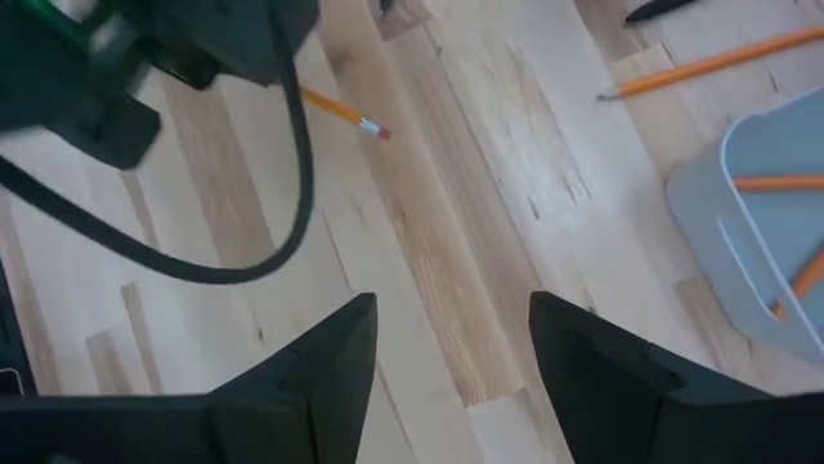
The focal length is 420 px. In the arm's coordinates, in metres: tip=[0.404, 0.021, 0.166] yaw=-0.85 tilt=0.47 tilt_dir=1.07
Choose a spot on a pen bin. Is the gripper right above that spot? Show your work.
Pen bin: at (753, 231)
Going straight down, the gripper lands at: (474, 283)
Gap right in the picture ≈ 0.129 m
Gap up in the picture ≈ 0.027 m
Picture right, in the arm's axes = (cos(yaw), sin(yaw)) = (cos(-0.85), sin(-0.85)) = (0.660, -0.751)
Picture up, in the arm's axes = (-sin(yaw), cos(yaw)) = (0.751, 0.660)
Move = gap right × picture right + gap up × picture up = 0.129 × (0.660, -0.751) + 0.027 × (0.751, 0.660) = (0.105, -0.079) m
Goal = tip + move = (0.404, 0.021) + (0.105, -0.079) = (0.509, -0.058) m
Length of the move = √(0.105² + (-0.079)²) = 0.131 m
Lined up (within 0.02 m)? 0.131 ≥ 0.02, so no
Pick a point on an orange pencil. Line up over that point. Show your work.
Orange pencil: at (760, 182)
Going straight down, the gripper lands at: (474, 283)
Gap right in the picture ≈ 0.174 m
Gap up in the picture ≈ 0.062 m
Picture right, in the arm's axes = (cos(yaw), sin(yaw)) = (cos(-0.85), sin(-0.85)) = (0.660, -0.751)
Picture up, in the arm's axes = (-sin(yaw), cos(yaw)) = (0.751, 0.660)
Move = gap right × picture right + gap up × picture up = 0.174 × (0.660, -0.751) + 0.062 × (0.751, 0.660) = (0.161, -0.090) m
Goal = tip + move = (0.404, 0.021) + (0.161, -0.090) = (0.565, -0.069) m
Length of the move = √(0.161² + (-0.090)²) = 0.184 m
Lined up before moving (within 0.02 m)? 0.184 ≥ 0.02, so no
